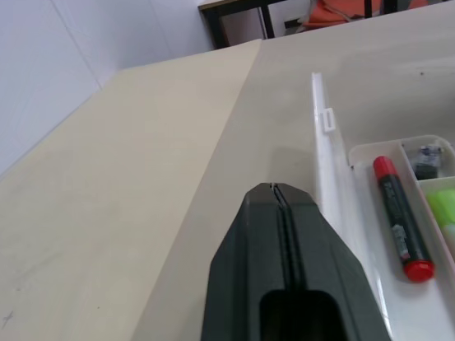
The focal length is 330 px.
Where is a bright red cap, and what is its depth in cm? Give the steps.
Position in the image: (419, 271)
Endpoints: (404, 271), (434, 271)
Apparent size = 434 − 404 = 30 px
Actual size ≈ 1.8 cm
Distance from the camera = focal length × actual size / apparent size = 330 × 1.8 / 30 = 19.8 cm
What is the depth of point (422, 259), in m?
0.207
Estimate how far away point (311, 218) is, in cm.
7.2
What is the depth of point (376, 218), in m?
0.258
